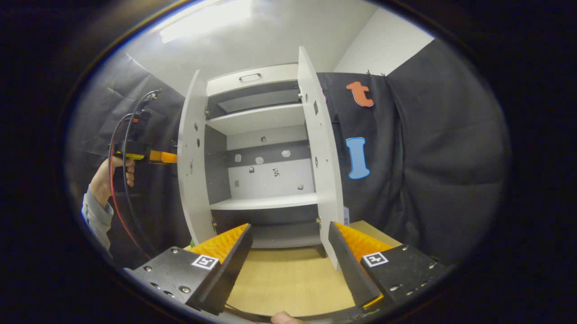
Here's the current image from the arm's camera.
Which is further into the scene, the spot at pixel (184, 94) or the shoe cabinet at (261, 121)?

spot at pixel (184, 94)

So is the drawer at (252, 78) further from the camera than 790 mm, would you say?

Nope

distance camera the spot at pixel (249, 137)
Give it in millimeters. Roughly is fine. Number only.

825

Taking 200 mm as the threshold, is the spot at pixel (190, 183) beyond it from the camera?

Yep

